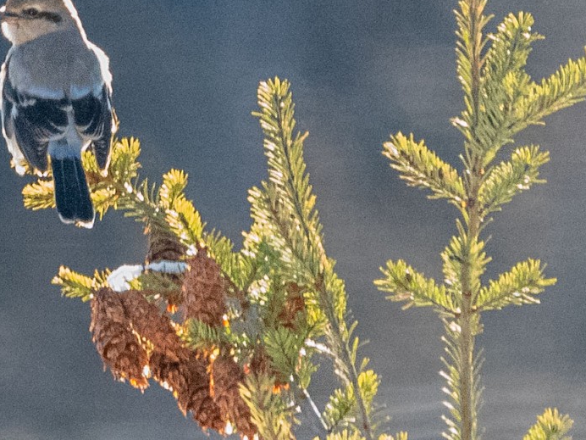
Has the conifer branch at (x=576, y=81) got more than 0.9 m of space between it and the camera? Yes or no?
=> Yes
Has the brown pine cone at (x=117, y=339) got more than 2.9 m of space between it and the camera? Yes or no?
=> No
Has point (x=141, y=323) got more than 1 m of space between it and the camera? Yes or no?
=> Yes
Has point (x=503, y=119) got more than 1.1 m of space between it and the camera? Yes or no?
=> Yes
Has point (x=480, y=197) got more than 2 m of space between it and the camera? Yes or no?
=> No
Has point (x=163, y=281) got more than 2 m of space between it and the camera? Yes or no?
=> No
